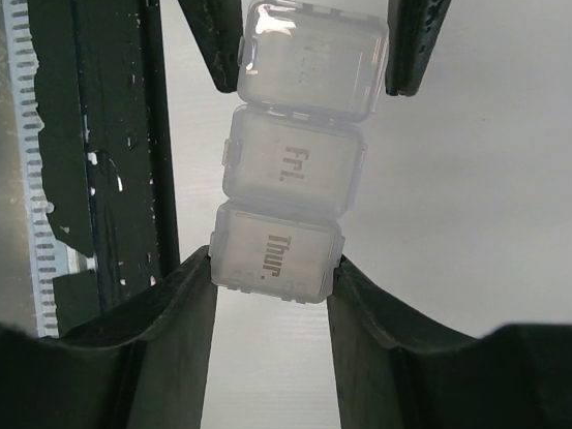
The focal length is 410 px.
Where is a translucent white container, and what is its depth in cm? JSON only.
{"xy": [283, 158], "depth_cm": 12.3}
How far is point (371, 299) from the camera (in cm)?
9.6
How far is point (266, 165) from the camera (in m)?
0.12
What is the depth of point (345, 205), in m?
0.13
